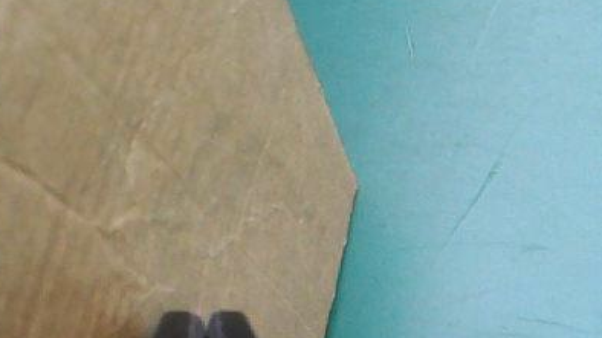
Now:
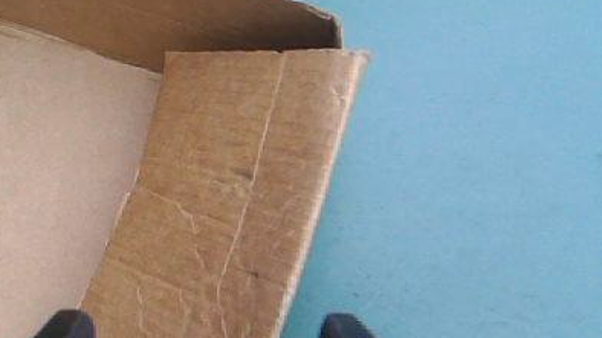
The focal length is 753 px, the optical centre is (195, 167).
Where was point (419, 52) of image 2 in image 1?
out of view
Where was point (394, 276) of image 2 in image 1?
out of view
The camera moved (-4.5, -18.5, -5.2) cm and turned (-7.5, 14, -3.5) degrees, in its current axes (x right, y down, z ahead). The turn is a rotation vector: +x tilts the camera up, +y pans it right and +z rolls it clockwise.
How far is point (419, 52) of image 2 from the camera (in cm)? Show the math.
In image 1: out of view, so can't triangulate
Estimated depth ~ 33.1 cm
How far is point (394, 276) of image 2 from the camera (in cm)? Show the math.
In image 1: out of view, so can't triangulate
Estimated depth ~ 32.0 cm
